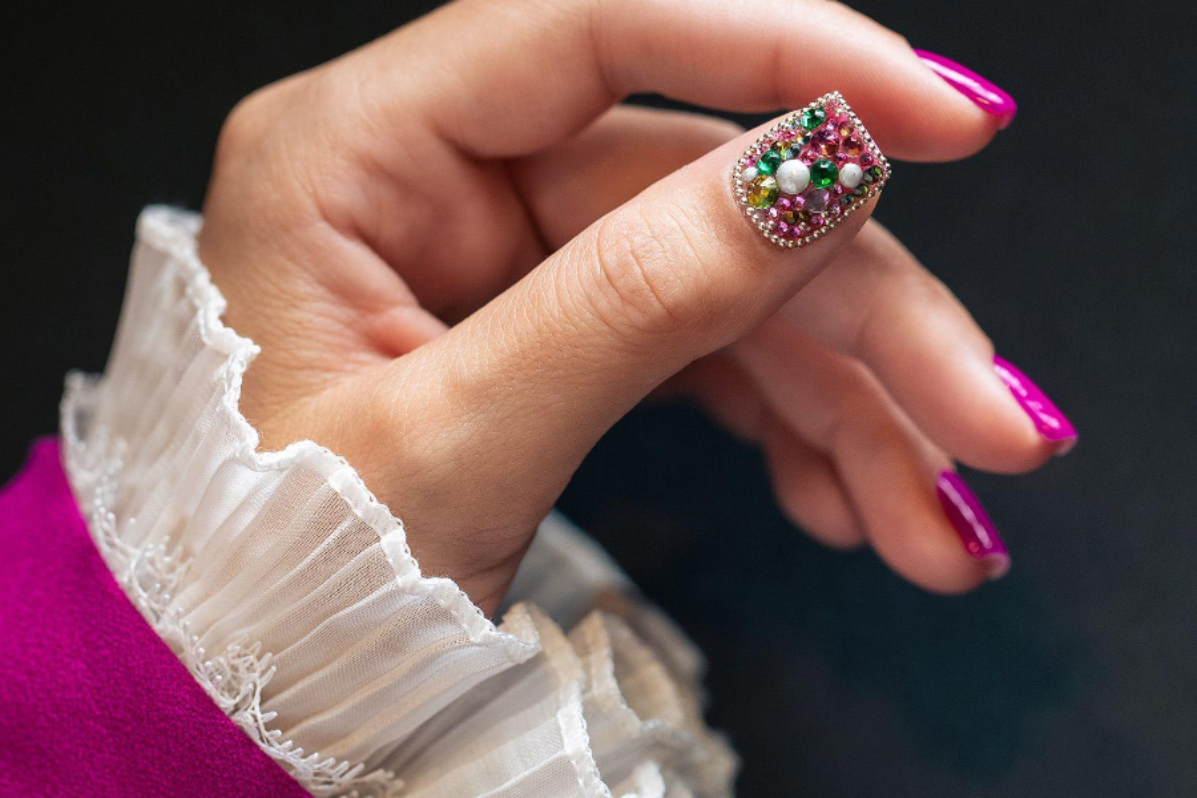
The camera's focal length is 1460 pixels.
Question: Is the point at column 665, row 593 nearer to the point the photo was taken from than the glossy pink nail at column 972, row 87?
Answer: nope

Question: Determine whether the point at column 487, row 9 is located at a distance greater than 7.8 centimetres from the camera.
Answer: yep

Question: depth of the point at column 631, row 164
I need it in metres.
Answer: Along the camera's viewing axis, the point at column 631, row 164 is 0.190 metres out.

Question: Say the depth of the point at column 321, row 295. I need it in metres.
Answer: Measured from the camera, the point at column 321, row 295 is 0.170 metres away.

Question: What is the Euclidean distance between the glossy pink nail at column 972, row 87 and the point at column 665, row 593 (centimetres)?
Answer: Taking depth into account, the glossy pink nail at column 972, row 87 and the point at column 665, row 593 are 9.1 centimetres apart.

